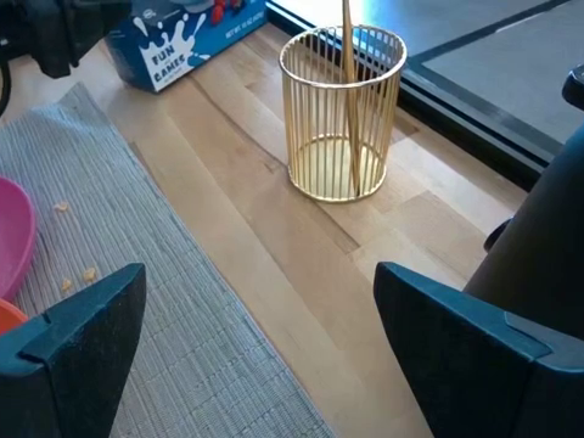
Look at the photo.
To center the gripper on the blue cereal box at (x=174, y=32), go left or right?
Going by the photo, left.
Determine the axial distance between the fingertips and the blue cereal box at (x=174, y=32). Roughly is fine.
Looks like 37 cm.
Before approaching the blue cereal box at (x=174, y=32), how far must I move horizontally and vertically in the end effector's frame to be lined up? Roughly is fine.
Go 7 cm left and 9 cm up.
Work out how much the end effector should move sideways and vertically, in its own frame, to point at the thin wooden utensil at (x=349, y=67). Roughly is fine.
You'd move 7 cm right and 6 cm up.
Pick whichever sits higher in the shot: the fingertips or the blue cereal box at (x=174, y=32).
In the shot, the blue cereal box at (x=174, y=32) appears higher than the fingertips.
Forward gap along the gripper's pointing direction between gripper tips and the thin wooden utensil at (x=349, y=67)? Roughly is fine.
About 20 cm along the axis.
